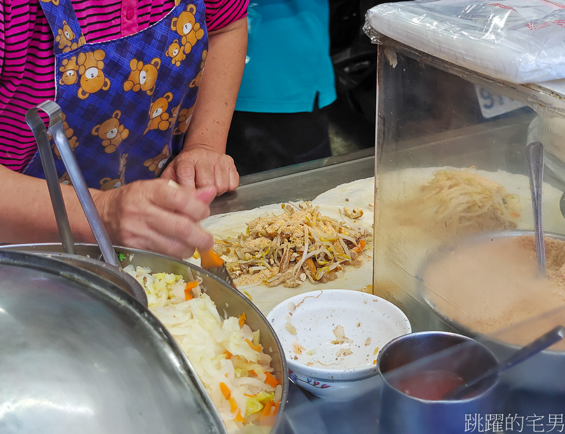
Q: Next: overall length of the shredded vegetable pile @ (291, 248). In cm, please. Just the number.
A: 19.8
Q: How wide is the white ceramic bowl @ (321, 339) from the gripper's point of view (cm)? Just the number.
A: 13.7
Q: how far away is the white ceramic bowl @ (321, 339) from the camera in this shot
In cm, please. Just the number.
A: 87.1
